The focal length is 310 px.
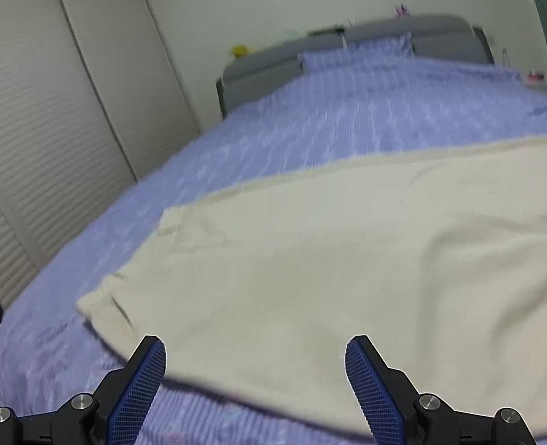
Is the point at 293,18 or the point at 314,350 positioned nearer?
the point at 314,350

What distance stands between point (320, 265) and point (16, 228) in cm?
141.7

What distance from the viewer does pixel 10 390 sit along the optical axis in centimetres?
29.4

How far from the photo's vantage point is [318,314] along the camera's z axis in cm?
26.0

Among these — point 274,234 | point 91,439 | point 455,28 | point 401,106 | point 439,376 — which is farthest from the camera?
point 455,28

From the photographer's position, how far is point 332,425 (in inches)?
7.31

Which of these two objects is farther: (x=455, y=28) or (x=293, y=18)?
(x=293, y=18)

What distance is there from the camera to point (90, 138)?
1.508 metres

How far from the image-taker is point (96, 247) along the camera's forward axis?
2.031 ft

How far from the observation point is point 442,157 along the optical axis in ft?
1.416

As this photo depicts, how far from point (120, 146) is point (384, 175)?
1747mm

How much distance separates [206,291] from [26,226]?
51.77 inches

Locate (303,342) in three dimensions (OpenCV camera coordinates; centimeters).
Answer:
(2.6, 10.1, 24.5)

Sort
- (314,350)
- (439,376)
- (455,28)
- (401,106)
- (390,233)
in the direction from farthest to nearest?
(455,28) → (401,106) → (390,233) → (314,350) → (439,376)

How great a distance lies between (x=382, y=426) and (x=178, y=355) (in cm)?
24.4

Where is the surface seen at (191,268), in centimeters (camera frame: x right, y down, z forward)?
(-10.3, 5.7, 37.5)

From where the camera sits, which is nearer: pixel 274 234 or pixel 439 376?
pixel 439 376

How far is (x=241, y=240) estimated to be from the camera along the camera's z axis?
0.394 meters

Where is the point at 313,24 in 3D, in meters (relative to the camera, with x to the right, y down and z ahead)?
(0.297, -1.411, 1.850)

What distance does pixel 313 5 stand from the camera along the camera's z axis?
177.2 centimetres

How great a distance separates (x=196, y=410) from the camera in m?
0.231

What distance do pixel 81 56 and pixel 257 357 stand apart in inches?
80.18

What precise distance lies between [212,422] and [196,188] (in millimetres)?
544
